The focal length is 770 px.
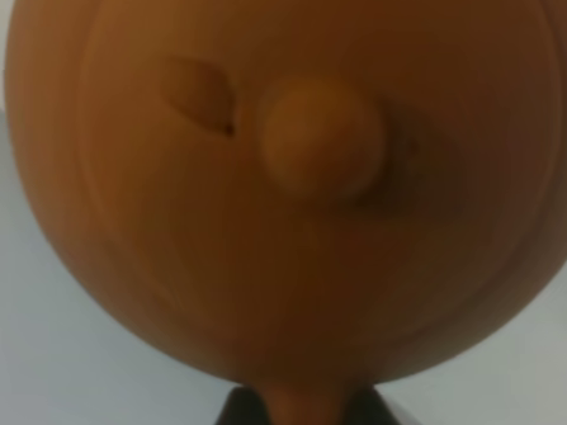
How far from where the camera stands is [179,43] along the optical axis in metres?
0.09

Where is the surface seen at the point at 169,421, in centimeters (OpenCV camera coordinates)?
(-4.4, 8.2, 30.2)

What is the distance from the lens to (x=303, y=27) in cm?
8.6

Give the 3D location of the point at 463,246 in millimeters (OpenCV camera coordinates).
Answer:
(23, 4, 98)

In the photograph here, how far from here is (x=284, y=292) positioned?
97 mm

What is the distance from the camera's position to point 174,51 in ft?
0.29

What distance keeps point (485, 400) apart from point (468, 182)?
0.760 ft

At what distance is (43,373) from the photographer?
0.29m

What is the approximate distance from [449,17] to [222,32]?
26mm

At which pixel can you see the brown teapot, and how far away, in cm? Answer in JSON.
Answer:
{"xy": [317, 149], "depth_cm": 8.7}

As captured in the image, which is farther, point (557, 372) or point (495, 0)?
point (557, 372)

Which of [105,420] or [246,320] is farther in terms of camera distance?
[105,420]

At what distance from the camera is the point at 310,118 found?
0.09 m

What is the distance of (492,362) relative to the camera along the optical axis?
28.3 cm

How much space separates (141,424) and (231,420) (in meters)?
0.21

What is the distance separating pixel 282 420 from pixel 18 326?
21.2 centimetres

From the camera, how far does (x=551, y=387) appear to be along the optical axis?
277mm
